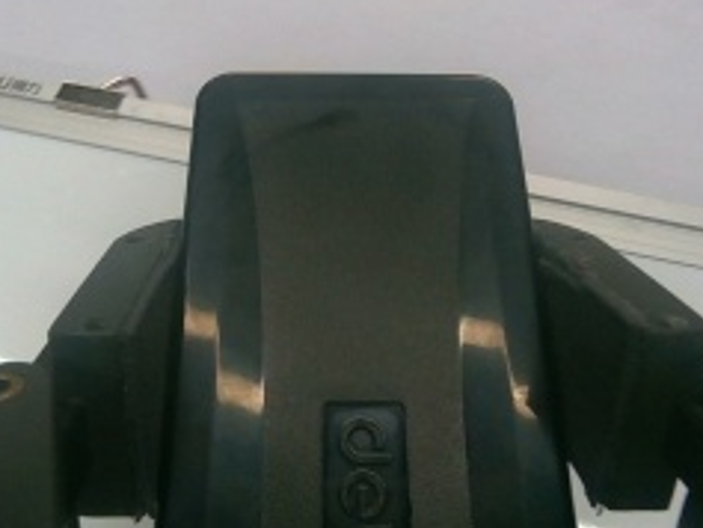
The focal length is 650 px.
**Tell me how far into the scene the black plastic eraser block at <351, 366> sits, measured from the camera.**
The black plastic eraser block at <351, 366> sits about 0.078 metres away.

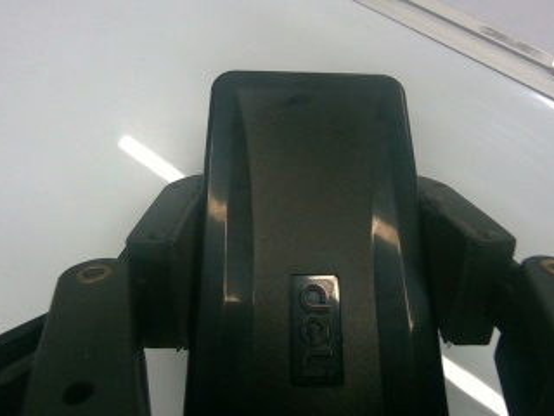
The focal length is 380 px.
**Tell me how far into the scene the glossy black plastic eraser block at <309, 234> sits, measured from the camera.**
The glossy black plastic eraser block at <309, 234> sits about 0.079 metres away.

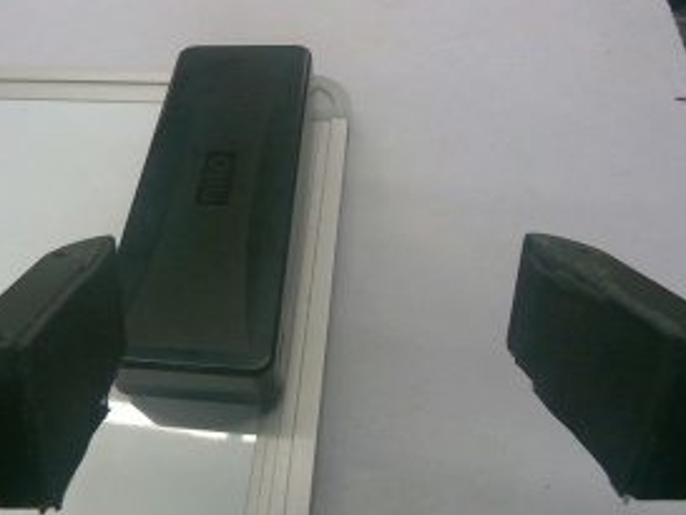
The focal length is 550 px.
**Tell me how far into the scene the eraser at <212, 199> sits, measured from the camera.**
The eraser at <212, 199> sits about 0.164 metres away.

